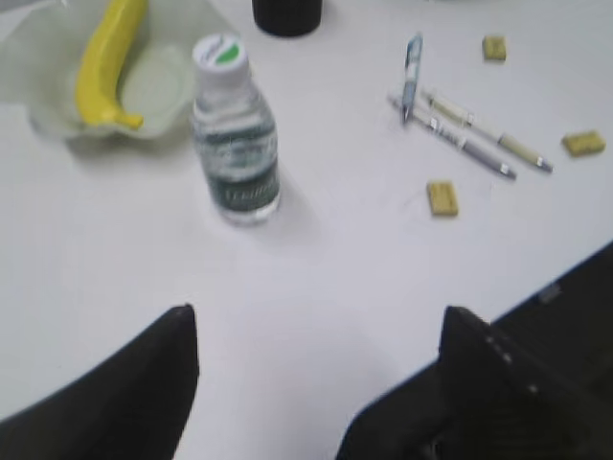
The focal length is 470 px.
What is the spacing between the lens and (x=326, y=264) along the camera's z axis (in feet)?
1.260

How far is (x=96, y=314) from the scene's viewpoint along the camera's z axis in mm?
360

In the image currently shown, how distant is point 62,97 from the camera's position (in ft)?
1.505

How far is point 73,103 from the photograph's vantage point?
18.03 inches

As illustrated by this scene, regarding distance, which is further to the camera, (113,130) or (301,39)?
(301,39)

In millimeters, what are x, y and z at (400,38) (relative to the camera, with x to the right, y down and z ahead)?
(105, -193, 527)

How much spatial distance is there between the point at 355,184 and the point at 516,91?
0.207m

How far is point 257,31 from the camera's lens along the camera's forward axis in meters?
0.529

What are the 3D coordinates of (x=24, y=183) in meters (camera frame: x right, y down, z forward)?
(-0.249, -0.025, 0.418)

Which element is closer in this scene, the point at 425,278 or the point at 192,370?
the point at 192,370

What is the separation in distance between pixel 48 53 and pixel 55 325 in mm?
268

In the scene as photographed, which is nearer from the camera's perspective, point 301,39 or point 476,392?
point 476,392

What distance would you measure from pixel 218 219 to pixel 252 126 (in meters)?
0.126

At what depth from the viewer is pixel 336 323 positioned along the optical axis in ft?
1.179

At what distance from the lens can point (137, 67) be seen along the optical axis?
49.1 cm

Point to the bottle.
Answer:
(235, 144)

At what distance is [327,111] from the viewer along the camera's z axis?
468 millimetres

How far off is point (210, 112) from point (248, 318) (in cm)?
15.9
